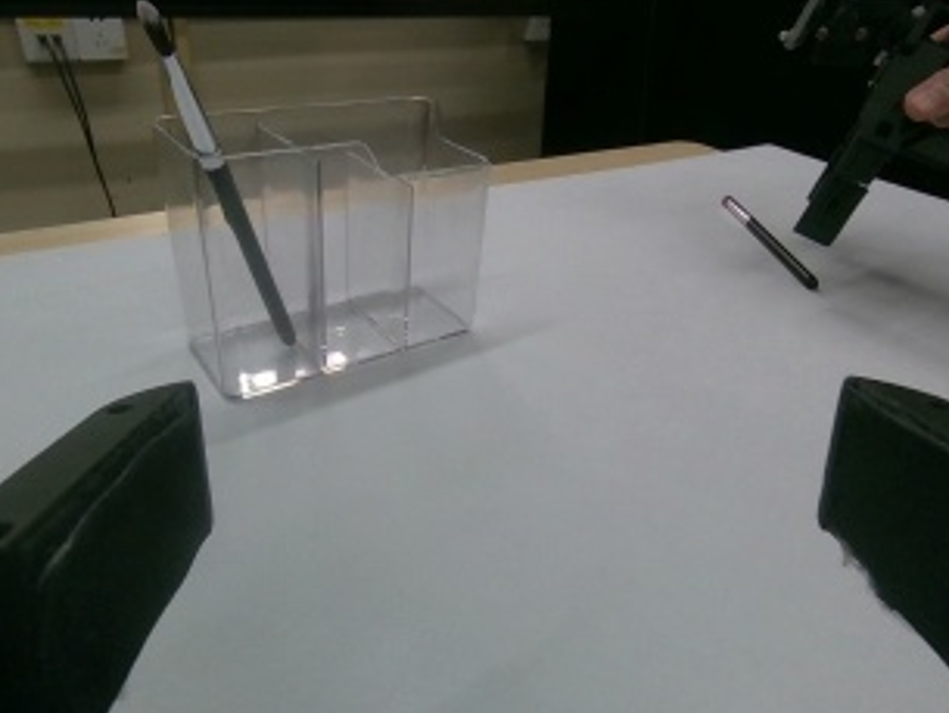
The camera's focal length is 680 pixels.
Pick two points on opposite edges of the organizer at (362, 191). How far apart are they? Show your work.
Actual size ~ 11.4 cm
Edge pixels: (316, 107), (346, 364)
Size in the image = sqrt((346 - 316)**2 + (364 - 107)**2) = 259 px
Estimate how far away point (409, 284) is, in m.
0.298
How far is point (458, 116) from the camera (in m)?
1.805
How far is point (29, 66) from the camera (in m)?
1.194
